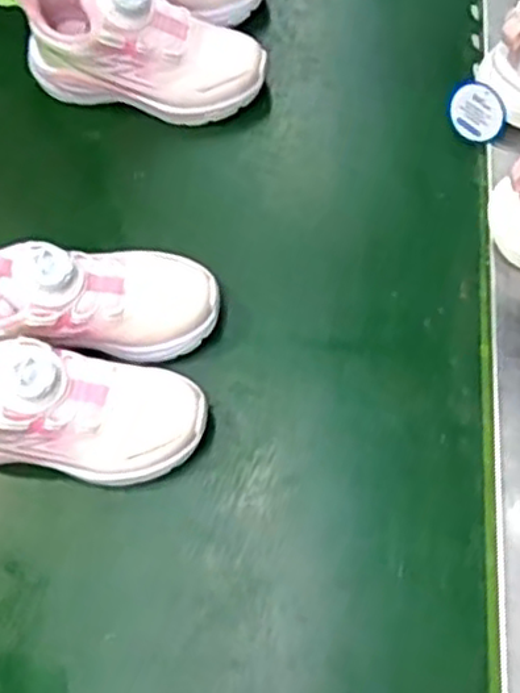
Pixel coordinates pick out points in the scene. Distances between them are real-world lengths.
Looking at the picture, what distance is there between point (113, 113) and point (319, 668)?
0.48 meters

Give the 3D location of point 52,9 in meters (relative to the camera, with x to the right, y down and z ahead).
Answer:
(-0.164, -0.269, 0.687)

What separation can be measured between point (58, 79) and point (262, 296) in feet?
0.81

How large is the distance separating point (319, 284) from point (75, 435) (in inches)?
8.80

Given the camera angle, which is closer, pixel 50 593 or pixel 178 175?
pixel 50 593

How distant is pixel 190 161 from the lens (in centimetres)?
70.4

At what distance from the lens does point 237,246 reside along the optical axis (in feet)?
2.20

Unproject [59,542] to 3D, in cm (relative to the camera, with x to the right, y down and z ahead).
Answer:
(-13.7, 13.7, 59.0)

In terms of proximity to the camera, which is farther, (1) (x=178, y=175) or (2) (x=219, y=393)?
(1) (x=178, y=175)

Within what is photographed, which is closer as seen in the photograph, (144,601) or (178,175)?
(144,601)

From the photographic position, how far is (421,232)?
0.66 metres

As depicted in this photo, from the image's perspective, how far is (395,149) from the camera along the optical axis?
0.70 metres

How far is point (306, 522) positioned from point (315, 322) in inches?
6.20

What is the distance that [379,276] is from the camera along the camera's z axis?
0.66 m

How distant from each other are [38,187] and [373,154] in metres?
0.28

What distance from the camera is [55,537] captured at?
0.59 m

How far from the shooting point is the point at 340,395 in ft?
2.01

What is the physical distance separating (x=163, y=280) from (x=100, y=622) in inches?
9.40

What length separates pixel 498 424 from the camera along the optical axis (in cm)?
56.3

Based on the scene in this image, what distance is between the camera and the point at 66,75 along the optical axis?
691 millimetres

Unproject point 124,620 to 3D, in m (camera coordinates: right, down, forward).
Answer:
(-0.089, 0.184, 0.564)
